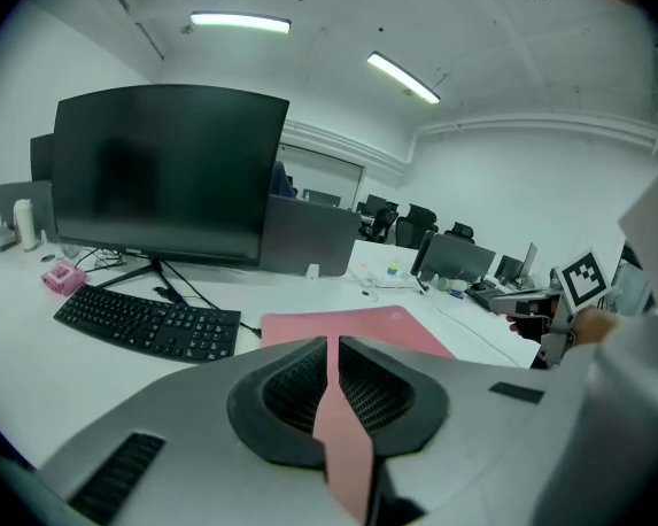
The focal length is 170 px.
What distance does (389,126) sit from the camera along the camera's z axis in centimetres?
282.7

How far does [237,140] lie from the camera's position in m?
0.26

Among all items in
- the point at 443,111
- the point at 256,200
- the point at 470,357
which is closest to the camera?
the point at 256,200

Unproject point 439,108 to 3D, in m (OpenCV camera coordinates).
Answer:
(2.100, -2.906, 2.214)

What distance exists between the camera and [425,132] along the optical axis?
2.64 metres

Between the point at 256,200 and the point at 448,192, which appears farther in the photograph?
the point at 448,192

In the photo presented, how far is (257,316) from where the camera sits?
1.235ft

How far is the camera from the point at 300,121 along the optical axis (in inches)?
87.36

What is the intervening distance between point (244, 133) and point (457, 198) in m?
3.21

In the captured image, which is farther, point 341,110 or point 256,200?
point 341,110

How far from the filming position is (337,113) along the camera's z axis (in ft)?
8.25

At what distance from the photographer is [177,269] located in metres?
0.42

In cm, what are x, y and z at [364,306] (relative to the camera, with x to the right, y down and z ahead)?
(10.8, 13.2, 51.6)

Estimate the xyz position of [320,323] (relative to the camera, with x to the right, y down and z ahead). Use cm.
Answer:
(-1.9, 14.4, 40.3)

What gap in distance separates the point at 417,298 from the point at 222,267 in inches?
28.04

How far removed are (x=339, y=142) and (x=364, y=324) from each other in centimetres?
321.4

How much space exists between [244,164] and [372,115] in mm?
3726

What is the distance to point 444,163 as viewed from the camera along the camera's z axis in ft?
8.24

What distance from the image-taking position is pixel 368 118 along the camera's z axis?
2672mm

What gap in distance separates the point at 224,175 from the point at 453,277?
1104mm

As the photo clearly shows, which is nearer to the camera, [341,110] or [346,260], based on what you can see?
[346,260]

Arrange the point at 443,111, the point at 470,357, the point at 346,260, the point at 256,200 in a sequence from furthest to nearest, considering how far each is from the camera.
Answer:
the point at 443,111
the point at 346,260
the point at 470,357
the point at 256,200

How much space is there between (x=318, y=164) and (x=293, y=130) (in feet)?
2.96
